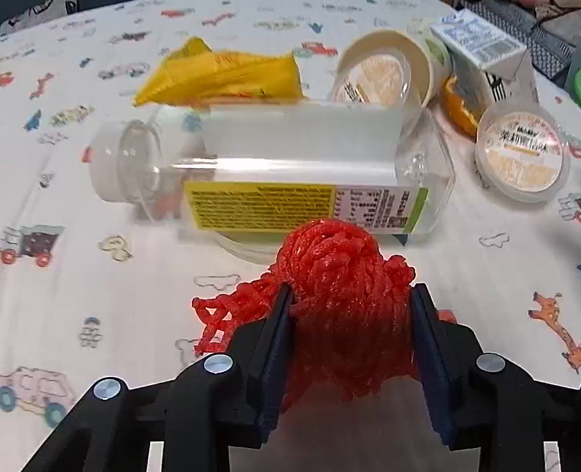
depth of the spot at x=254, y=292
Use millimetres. 127 millimetres.
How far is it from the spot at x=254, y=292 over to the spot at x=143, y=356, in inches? About 2.8 inches.
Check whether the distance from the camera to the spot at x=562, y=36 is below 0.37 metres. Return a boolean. false
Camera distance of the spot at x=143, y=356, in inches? It's about 6.1 inches away.
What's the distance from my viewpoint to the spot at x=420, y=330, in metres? Roughly 0.097 metres.
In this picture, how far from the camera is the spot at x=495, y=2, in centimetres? Around 99.5 centimetres.
